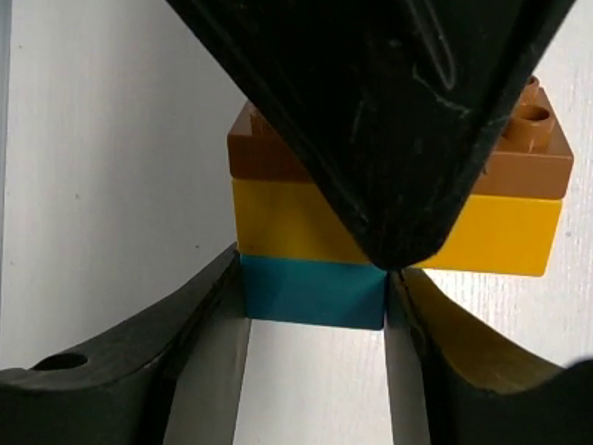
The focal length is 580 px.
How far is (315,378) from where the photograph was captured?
30.5 centimetres

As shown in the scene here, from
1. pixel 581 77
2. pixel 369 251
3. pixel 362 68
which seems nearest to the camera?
pixel 362 68

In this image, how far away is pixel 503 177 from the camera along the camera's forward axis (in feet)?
0.34

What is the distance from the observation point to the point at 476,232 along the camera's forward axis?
0.11m

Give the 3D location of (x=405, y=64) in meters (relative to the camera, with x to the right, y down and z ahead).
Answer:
(0.015, -0.022, 0.077)

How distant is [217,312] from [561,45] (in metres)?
0.26

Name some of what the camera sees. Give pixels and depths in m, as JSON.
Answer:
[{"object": "yellow brick", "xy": [498, 236], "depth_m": 0.112}, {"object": "teal brick", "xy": [310, 289], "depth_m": 0.128}]

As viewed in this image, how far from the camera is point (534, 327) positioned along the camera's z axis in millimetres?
300

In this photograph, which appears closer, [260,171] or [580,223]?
[260,171]

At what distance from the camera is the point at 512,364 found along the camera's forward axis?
7.5cm

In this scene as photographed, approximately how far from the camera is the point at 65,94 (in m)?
0.30

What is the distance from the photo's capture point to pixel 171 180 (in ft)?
0.99

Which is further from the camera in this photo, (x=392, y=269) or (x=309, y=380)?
(x=309, y=380)

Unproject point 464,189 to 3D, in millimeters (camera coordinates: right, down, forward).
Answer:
(26, -5, 89)

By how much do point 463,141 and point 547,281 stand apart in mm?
245

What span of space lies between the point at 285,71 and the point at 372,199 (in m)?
0.03

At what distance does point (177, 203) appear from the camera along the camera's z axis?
0.30m

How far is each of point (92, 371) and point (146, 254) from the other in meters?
0.24
